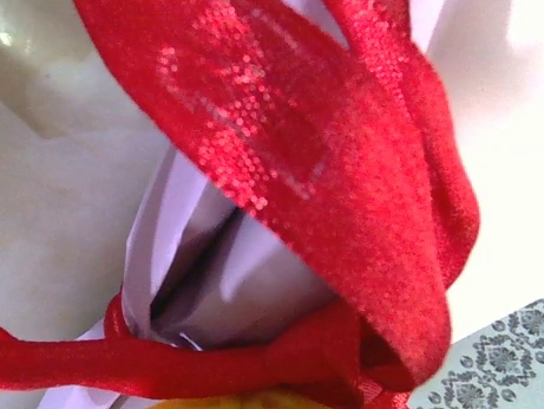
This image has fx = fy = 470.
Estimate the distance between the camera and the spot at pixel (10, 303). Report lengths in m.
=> 0.096m
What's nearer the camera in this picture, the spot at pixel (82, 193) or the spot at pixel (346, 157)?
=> The spot at pixel (346, 157)
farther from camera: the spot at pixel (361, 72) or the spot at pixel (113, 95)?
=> The spot at pixel (113, 95)
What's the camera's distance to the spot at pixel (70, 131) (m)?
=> 0.085m
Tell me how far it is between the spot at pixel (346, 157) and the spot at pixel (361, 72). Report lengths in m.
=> 0.011m
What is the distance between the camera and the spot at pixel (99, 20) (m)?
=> 0.058m
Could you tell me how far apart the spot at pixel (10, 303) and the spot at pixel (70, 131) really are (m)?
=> 0.042m
